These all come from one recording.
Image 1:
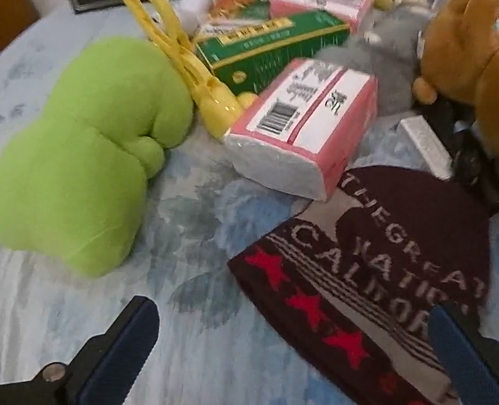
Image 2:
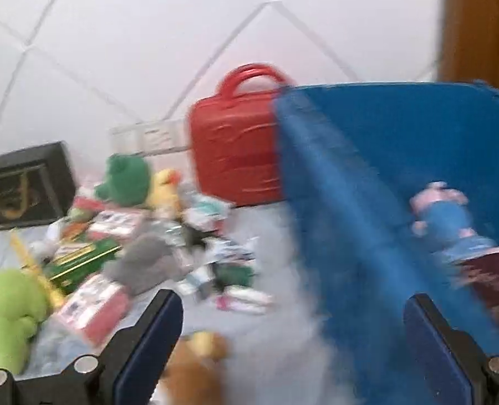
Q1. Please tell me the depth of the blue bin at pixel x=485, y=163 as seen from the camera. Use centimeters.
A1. 51.9

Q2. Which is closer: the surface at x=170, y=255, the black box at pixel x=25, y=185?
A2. surface at x=170, y=255

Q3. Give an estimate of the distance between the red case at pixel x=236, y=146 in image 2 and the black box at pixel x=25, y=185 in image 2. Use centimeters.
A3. 55.4

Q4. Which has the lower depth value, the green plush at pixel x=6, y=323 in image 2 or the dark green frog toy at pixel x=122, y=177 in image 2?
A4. green plush

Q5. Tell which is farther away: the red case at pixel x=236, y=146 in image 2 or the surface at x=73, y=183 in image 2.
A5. surface at x=73, y=183 in image 2

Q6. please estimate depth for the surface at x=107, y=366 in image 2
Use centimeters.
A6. 7.5

